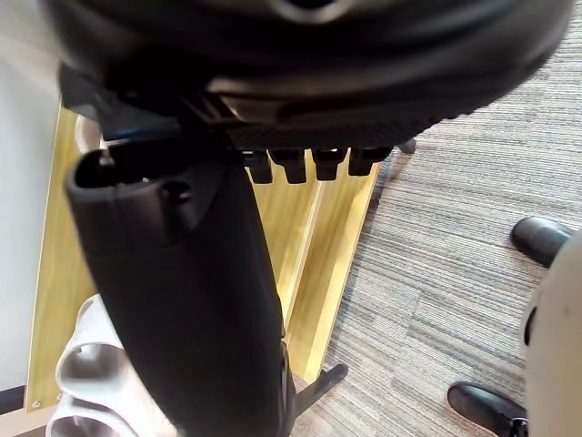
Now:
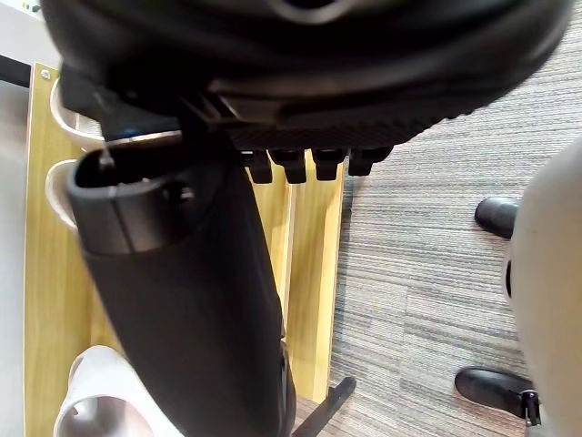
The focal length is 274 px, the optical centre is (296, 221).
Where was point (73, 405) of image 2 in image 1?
[78, 346]
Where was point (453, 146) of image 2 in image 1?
[506, 153]
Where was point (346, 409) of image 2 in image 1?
[333, 392]
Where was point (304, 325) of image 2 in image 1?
[308, 307]
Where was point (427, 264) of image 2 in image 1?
[447, 273]
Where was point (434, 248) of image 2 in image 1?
[458, 258]
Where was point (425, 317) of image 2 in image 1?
[432, 324]
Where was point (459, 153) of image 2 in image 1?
[511, 162]
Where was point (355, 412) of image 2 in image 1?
[341, 398]
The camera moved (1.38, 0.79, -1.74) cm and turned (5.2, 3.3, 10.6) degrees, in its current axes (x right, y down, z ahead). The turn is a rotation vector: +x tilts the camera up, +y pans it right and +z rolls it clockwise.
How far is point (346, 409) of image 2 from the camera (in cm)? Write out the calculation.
In image 1: (333, 392)
Lens distortion: small
Corrected for the turn = (333, 392) rotated by (-5.2, -3.3, -10.6) degrees = (354, 418)
Shift in y = 418 − 409 = 9 px, too small to triangulate
Depth by eye ≈ 64.7 cm
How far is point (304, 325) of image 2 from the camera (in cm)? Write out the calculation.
In image 1: (308, 307)
Lens distortion: small
Corrected for the turn = (308, 307) rotated by (-5.2, -3.3, -10.6) degrees = (311, 332)
Shift in x = 311 − 304 = 7 px, too small to triangulate
Depth by eye ≈ 59.2 cm
